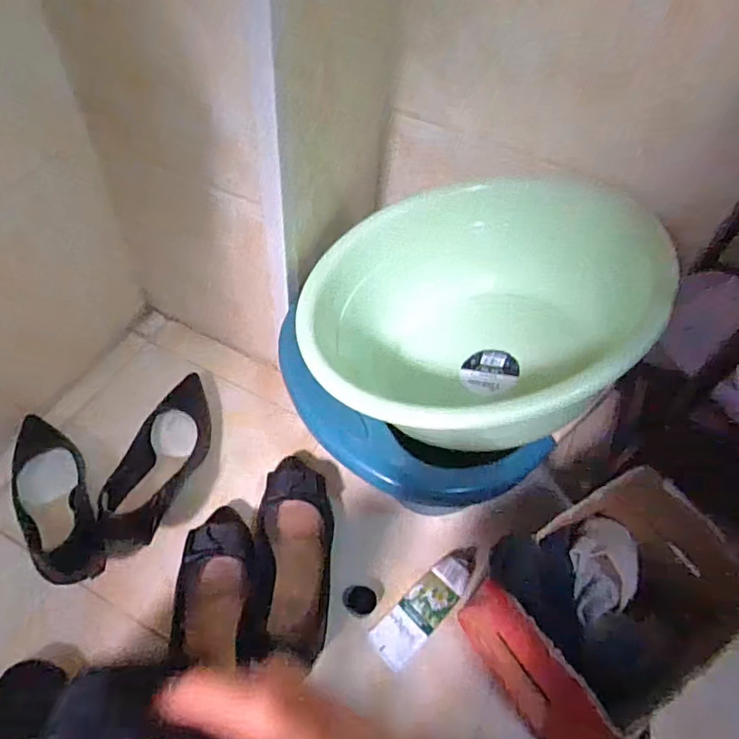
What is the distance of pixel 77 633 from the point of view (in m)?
0.56

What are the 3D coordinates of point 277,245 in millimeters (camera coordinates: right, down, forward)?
(-98, -133, 576)

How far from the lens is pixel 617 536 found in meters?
0.53

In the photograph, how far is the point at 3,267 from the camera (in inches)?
22.98

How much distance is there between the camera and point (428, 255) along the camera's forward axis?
0.67 metres

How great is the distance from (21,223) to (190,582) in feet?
1.40

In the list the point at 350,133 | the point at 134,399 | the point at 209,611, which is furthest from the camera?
the point at 134,399

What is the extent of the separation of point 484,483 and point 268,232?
34.8cm

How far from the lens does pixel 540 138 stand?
24.68 inches

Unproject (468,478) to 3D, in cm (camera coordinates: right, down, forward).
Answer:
(10.2, 11.3, 55.4)

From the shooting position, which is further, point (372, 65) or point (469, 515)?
point (469, 515)

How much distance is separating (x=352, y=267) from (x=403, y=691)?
46.8 centimetres

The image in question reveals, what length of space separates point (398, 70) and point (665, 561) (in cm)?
62.0

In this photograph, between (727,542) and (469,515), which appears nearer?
(727,542)

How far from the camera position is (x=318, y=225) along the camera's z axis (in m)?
0.65

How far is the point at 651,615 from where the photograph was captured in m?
0.56

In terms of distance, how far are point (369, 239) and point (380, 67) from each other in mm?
186

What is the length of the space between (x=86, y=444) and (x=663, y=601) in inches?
27.53

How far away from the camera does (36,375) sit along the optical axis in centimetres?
66.4

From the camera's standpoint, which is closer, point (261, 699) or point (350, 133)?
point (261, 699)

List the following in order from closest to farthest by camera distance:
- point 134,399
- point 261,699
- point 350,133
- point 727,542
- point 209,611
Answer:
point 261,699 < point 727,542 < point 209,611 < point 350,133 < point 134,399

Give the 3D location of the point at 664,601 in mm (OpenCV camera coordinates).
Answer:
(299, 235, 544)

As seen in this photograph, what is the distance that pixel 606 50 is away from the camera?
1.833 ft
